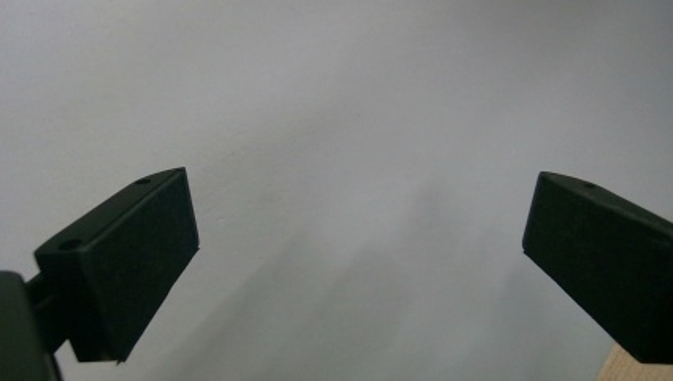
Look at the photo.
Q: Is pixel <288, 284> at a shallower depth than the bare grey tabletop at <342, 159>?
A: yes
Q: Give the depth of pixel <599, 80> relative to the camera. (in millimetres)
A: Looks like 180 millimetres.
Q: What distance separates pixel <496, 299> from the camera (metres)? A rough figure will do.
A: 0.13 metres from the camera.
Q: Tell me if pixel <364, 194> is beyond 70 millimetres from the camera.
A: yes
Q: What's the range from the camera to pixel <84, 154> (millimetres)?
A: Pixel <84, 154> sits about 157 millimetres away.
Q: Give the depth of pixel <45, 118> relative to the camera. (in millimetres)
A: Its depth is about 166 millimetres.
